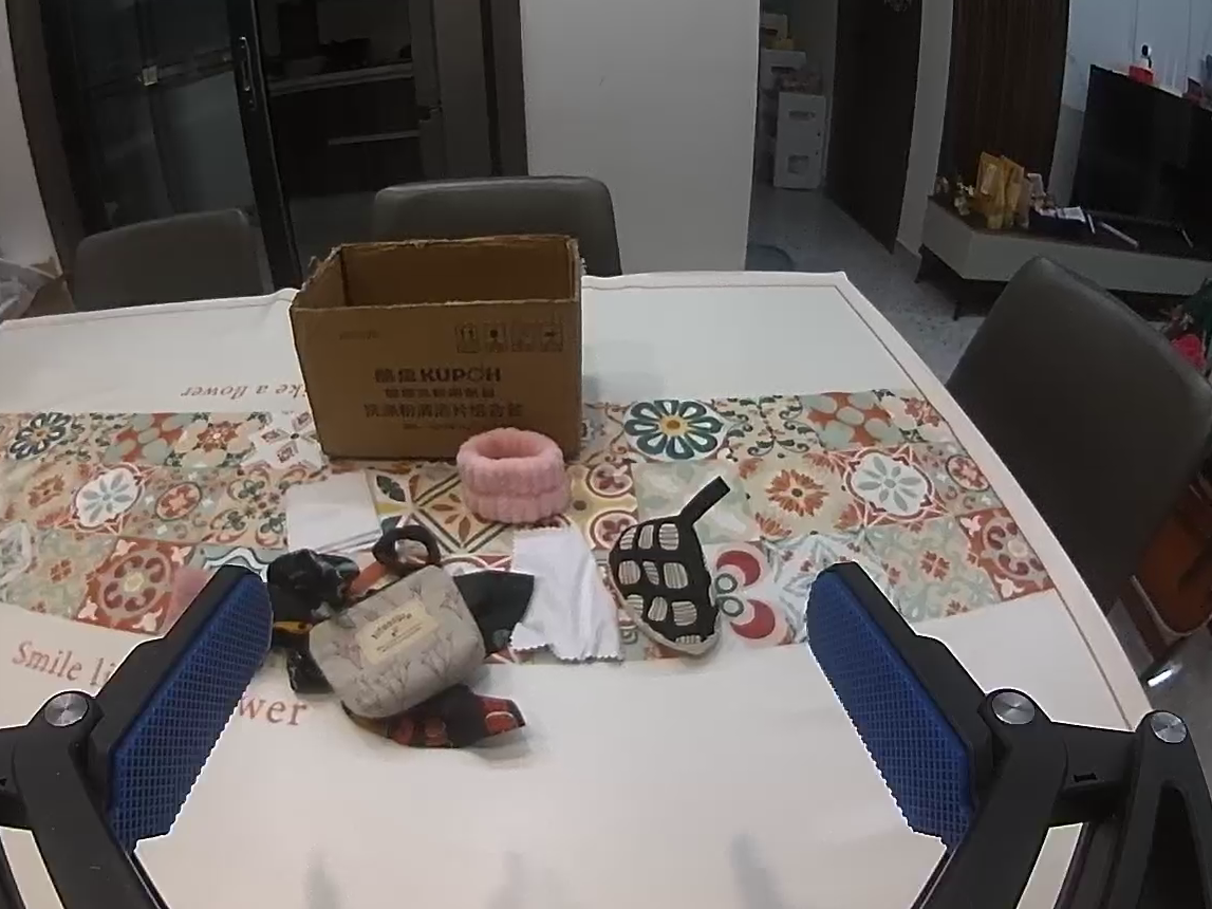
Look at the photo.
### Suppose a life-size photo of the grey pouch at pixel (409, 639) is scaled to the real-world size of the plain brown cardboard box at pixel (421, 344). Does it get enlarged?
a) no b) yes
b

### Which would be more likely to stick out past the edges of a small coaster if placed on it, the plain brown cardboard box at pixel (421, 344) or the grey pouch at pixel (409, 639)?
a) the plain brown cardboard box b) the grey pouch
a

